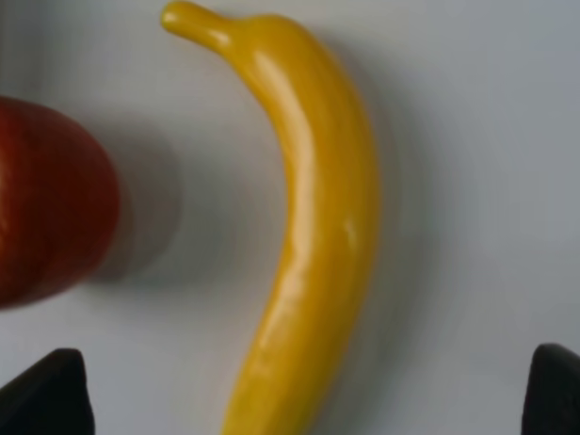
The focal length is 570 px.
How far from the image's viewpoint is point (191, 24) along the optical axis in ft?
0.84

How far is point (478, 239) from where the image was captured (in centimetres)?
25.9

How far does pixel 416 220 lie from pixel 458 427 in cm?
9.5

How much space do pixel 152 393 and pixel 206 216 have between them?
0.09 meters

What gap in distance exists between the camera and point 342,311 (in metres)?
0.23

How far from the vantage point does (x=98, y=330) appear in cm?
28.6

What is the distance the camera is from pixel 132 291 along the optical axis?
0.928ft

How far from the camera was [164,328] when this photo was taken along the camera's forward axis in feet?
0.92

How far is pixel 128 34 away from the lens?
0.905 ft

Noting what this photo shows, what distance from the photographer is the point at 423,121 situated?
26.1 cm

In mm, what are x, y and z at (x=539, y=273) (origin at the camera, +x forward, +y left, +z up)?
(255, -110, -25)

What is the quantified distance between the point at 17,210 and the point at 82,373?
10.2cm

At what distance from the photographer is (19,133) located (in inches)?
8.04

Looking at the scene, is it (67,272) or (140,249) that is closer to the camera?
(67,272)

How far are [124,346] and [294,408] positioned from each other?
0.318 feet

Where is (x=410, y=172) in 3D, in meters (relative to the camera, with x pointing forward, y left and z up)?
(0.263, -0.055, 0.020)

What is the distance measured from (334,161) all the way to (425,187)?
5.5 centimetres

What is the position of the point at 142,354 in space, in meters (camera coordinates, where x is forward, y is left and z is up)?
(0.284, 0.072, -0.067)

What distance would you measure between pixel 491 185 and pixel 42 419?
21.3 cm
